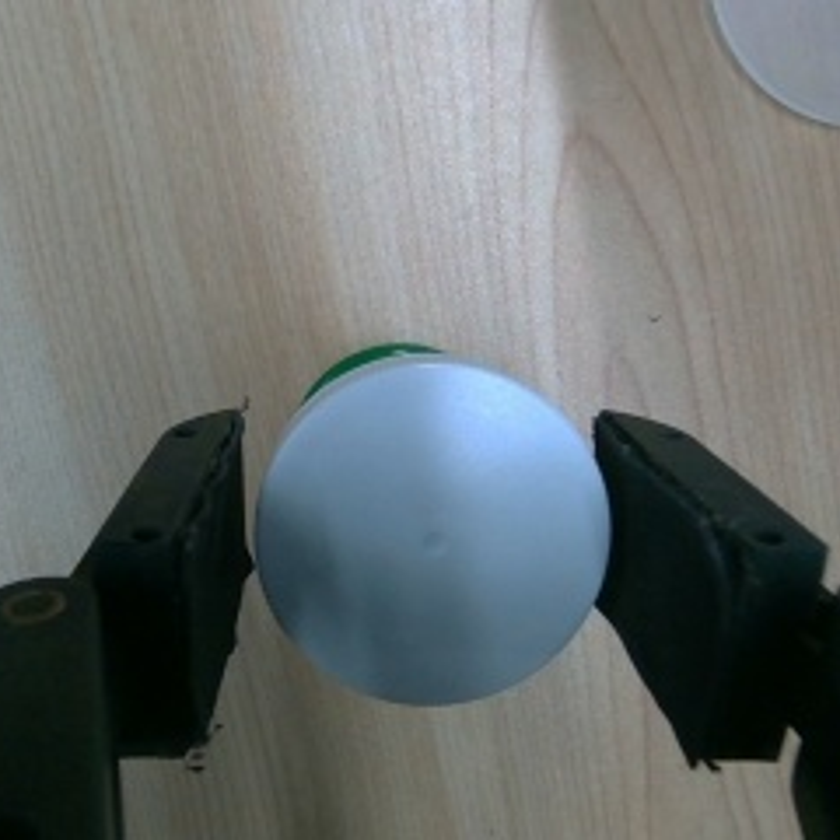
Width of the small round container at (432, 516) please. 3.7 centimetres
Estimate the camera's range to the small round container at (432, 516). 7.8 centimetres
